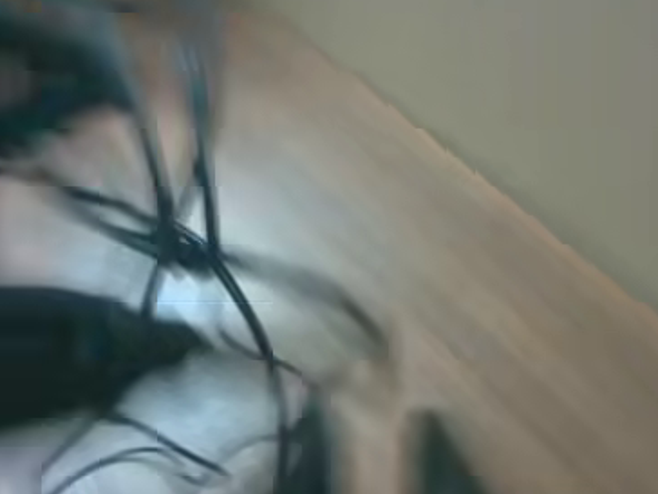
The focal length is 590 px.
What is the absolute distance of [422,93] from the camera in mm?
848

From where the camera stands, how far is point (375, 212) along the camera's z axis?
28.12 inches

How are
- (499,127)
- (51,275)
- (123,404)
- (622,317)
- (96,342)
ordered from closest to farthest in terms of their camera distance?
(123,404), (96,342), (51,275), (622,317), (499,127)

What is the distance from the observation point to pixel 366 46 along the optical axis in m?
0.91

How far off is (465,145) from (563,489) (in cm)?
46.8

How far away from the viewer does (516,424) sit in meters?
0.55

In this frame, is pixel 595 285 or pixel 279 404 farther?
pixel 595 285

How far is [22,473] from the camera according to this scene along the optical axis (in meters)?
0.48

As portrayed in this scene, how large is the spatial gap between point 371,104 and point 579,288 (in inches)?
15.75

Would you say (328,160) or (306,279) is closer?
(306,279)

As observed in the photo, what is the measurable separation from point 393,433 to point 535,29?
46.9 centimetres

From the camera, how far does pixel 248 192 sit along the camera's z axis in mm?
712

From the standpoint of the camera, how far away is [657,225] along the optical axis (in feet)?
2.00

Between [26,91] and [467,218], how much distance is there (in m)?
0.60

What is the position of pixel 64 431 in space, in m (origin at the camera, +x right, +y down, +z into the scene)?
(-0.214, 0.150, 0.504)

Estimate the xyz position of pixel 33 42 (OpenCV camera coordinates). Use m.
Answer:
(-0.088, -0.062, 0.181)

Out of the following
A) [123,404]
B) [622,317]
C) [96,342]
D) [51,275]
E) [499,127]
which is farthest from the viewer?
[499,127]

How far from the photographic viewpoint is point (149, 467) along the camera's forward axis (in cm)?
49.2

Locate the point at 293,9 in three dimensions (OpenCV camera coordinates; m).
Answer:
(-0.061, -0.423, 1.037)

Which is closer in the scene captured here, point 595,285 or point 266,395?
point 266,395

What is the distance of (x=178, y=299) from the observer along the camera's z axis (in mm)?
601

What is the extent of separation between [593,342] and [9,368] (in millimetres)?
568

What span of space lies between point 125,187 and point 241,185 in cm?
13.0
